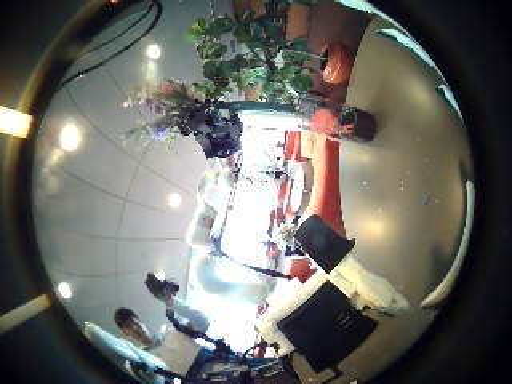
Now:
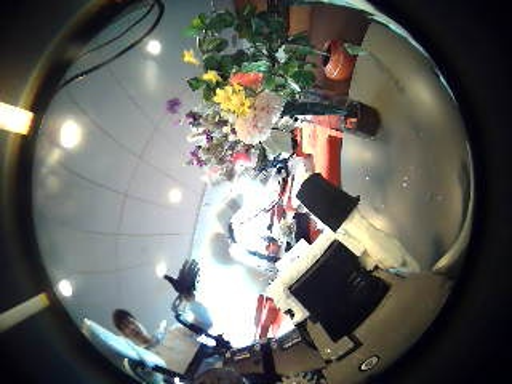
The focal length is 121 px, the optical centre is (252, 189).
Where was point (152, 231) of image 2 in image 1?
[152, 235]
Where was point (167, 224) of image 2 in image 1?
[166, 229]
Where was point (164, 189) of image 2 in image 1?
[163, 194]
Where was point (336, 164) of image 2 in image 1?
[335, 168]
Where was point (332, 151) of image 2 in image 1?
[330, 155]
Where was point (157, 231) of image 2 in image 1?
[157, 235]
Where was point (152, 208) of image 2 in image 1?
[152, 213]
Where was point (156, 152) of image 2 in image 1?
[155, 157]
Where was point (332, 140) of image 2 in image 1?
[330, 144]
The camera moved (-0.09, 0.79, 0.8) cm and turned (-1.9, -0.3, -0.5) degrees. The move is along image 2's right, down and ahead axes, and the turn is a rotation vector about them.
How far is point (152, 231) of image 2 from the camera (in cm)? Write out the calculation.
Match in image 1: (152, 235)
Lens distortion: too large to triangulate
Depth by eye ≈ 155.7 cm
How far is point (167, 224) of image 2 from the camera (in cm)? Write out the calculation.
Match in image 1: (166, 229)
Lens distortion: too large to triangulate
Depth by eye ≈ 188.4 cm
